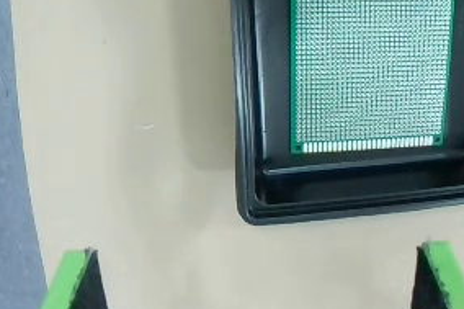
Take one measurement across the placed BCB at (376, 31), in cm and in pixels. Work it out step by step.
Physical size ~ 8.0 cm
Opposite edges: (291, 31), (453, 31)
Size in pixels = 453 - 291 = 162 px
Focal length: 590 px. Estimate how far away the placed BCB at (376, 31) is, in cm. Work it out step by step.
Depth = focal length * physical size / size in pixels = 590 * 8.0 / 162 = 29.1 cm
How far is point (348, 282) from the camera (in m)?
0.326
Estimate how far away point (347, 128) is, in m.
0.291
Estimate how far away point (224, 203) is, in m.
0.303
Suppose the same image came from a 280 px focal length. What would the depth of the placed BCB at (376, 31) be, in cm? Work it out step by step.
Depth = focal length * physical size / size in pixels = 280 * 8.0 / 162 = 13.8 cm
